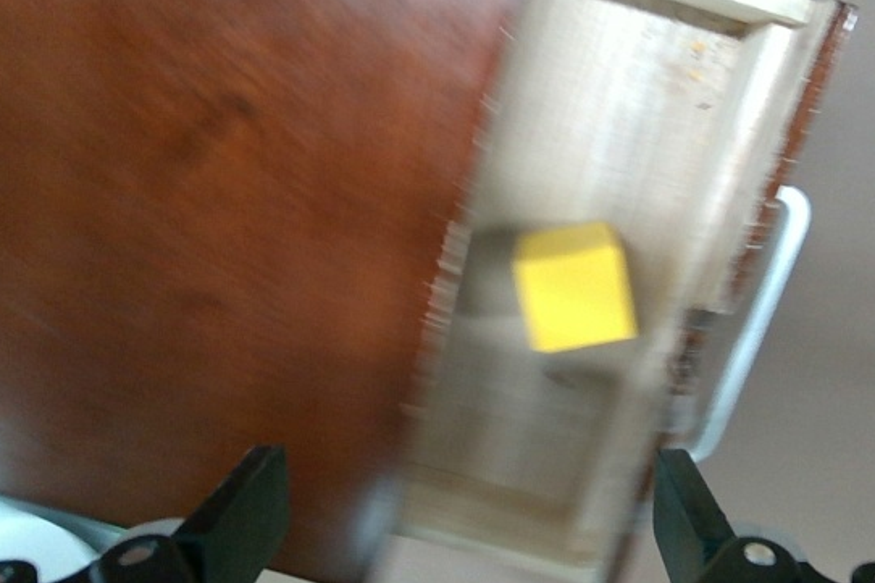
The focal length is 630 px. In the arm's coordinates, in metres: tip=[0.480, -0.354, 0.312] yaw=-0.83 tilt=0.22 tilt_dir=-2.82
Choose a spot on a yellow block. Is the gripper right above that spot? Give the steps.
Yellow block: at (567, 270)
Going straight down, the gripper lands at: (516, 269)
Error right in the image ≈ 0.025 m
Error up in the image ≈ 0.000 m
Image right, in the arm's axes = (cos(yaw), sin(yaw)) = (cos(-0.83), sin(-0.83)) = (0.675, -0.738)
Image up, in the arm's axes = (-sin(yaw), cos(yaw)) = (0.738, 0.675)
Move = error right × image right + error up × image up = 0.025 × (0.675, -0.738) + 0.000 × (0.738, 0.675) = (0.017, -0.018) m
New position = tip + move = (0.480, -0.354) + (0.017, -0.018) = (0.497, -0.372) m
Length of the move = √(0.017² + (-0.018)²) = 0.025 m
Lined up (within 0.02 m)? 0.025 ≥ 0.02, so no
